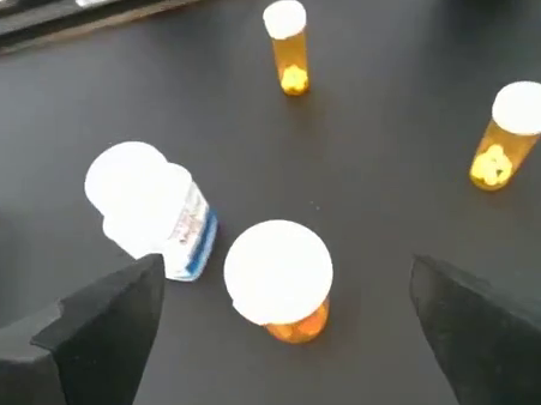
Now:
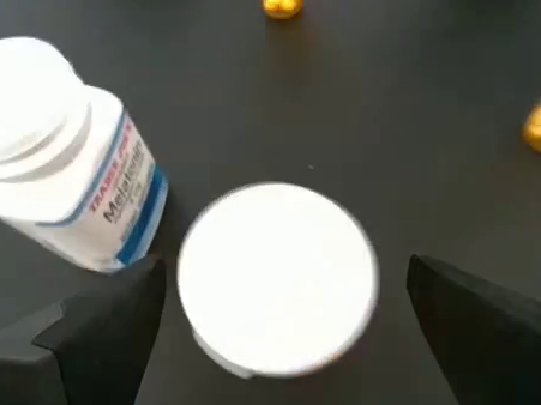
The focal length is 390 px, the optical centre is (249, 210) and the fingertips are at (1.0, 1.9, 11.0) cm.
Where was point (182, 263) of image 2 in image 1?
[225, 268]
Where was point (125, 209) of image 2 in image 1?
[190, 237]
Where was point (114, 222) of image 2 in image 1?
[185, 245]
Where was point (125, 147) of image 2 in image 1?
[191, 200]
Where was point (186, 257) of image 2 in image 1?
[228, 264]
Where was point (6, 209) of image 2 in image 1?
[124, 238]
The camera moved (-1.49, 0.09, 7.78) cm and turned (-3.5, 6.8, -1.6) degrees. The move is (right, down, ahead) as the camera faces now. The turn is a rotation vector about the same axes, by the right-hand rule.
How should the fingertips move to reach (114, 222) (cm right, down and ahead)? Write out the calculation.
Same point in image 1: (185, 245)
Lens distortion: small
With the camera's turn undone = (185, 245) rotated by (3.5, -6.8, 1.6) degrees = (136, 219)
Disparity in x = 136 - 114 = 22 px
Pixels from centre = 136 - 249 = -113 px
Depth = (focal length * move right - pixels from centre * move ahead) / disparity = (390 * (-1.49) - (-113) * 7.78) / 22 = (-581.1 - (-879.14)) / 22 = 298.04 / 22 = 13.5 cm
Right of the camera = (x - centre x) * depth / focal length = (114 - 249) * 13.5 / 390 = -4.7 cm
Down from the camera = (y - centre y) * depth / focal length = (222 - 210) * 13.5 / 390 = 0.4 cm
From the fingertips = (right, down, depth) - fingertips = (-4.7, 0.4, 13.5) - (1.0, 1.9, 11.0) = (-5.7, -1.5, 2.5) cm
Between the fingers? no
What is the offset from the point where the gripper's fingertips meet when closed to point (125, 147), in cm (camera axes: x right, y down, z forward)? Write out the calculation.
Same point in image 1: (191, 200)
Lens distortion: small
With the camera's turn undone = (191, 200) rotated by (3.5, -6.8, 1.6) degrees = (143, 173)
Disparity in y = 173 - 147 = 26 px
Pixels from centre = 173 - 210 = -37 px
Depth = (focal length * move down - pixels from centre * move ahead) / disparity = (390 * 0.09 - (-37) * 7.78) / 26 = (35.1 - (-287.86)) / 26 = 322.96 / 26 = 12.4 cm
Right of the camera = (x - centre x) * depth / focal length = (125 - 249) * 12.4 / 390 = -3.9 cm
Down from the camera = (y - centre y) * depth / focal length = (147 - 210) * 12.4 / 390 = -2.0 cm
From the fingertips = (right, down, depth) - fingertips = (-3.9, -2.0, 12.4) - (1.0, 1.9, 11.0) = (-4.9, -3.9, 1.4) cm
Between the fingers? no
